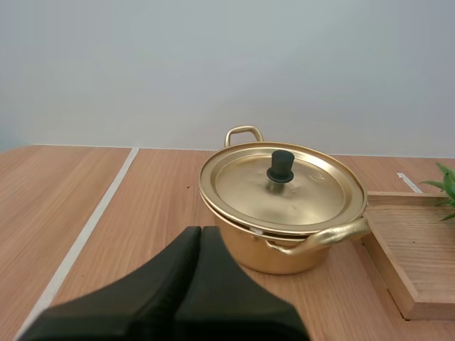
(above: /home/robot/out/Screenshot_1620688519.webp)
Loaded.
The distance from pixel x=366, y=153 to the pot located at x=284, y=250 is 0.355 m.
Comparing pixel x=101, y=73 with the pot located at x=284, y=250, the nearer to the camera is the pot located at x=284, y=250.
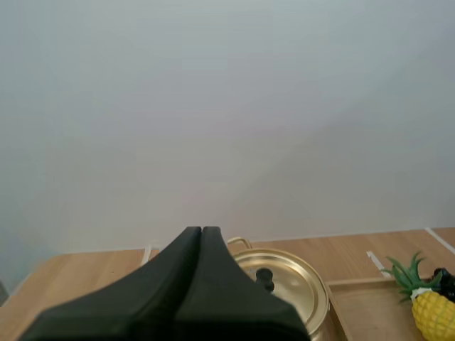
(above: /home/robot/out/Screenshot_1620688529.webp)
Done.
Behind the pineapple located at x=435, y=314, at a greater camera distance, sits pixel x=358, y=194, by 0.215 m.
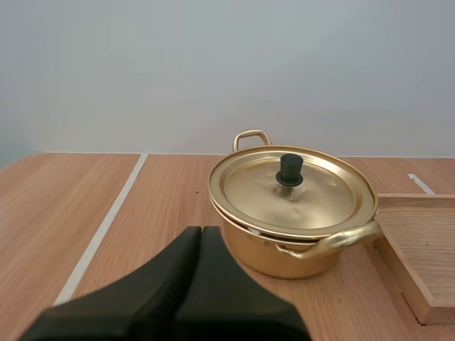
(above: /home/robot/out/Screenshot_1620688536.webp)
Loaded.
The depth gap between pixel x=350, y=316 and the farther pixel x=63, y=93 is 0.201 m.
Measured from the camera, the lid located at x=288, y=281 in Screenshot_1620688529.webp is 0.396 m away.
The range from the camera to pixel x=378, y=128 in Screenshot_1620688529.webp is 0.506 m.
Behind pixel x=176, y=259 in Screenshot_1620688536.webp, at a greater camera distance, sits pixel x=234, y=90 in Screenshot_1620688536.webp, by 0.350 m.
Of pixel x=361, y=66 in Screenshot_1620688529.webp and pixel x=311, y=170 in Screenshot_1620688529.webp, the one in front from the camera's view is pixel x=361, y=66 in Screenshot_1620688529.webp.
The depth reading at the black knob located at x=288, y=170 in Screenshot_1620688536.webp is 0.270 m.
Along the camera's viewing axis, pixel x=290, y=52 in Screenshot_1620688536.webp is 0.407 m out.
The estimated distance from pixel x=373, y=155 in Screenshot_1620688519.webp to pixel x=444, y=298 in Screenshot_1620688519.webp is 0.316 m.
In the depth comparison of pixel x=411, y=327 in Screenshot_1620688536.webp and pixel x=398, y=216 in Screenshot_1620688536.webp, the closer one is pixel x=411, y=327 in Screenshot_1620688536.webp.
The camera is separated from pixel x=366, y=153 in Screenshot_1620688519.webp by 0.502 m.
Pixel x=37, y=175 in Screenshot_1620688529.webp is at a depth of 0.504 m.
